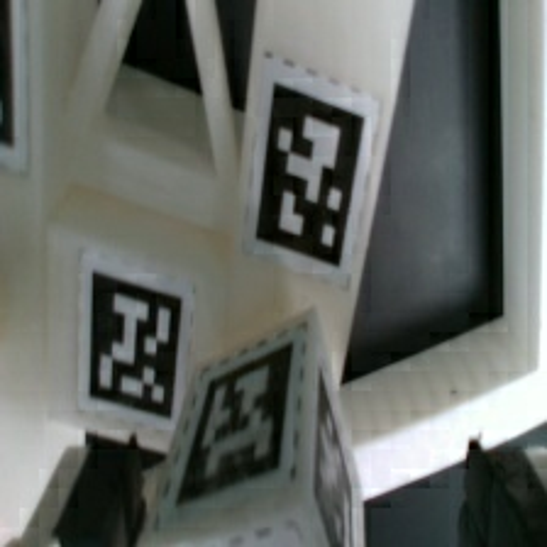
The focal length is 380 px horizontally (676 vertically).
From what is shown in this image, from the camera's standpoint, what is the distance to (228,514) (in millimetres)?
64

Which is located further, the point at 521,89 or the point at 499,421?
the point at 499,421

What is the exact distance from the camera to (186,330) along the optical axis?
96mm

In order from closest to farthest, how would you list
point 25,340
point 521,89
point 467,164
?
1. point 25,340
2. point 521,89
3. point 467,164

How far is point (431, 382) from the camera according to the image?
20.3 centimetres

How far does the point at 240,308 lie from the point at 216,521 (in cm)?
3.6

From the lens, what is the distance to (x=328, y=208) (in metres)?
0.090

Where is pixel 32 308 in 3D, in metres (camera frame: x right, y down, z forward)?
(-0.059, 0.005, 0.093)

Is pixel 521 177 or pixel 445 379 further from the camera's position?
pixel 445 379

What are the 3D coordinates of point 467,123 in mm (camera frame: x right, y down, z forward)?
(91, -39, 186)

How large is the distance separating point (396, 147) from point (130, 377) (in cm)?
13.8

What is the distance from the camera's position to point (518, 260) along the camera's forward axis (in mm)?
188

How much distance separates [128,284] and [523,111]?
16.4 cm

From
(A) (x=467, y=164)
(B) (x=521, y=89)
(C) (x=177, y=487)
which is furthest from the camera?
(A) (x=467, y=164)

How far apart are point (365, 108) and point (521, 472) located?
0.052 meters

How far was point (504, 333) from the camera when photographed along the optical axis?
8.04 inches

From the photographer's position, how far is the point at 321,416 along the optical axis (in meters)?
0.075

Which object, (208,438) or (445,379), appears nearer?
(208,438)

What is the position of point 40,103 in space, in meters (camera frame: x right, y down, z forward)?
(-0.051, -0.020, 0.082)

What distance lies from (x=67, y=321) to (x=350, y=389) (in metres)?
0.158

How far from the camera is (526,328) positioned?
0.623 ft

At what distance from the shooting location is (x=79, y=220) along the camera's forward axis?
0.297 ft

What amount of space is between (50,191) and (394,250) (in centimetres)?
15.8
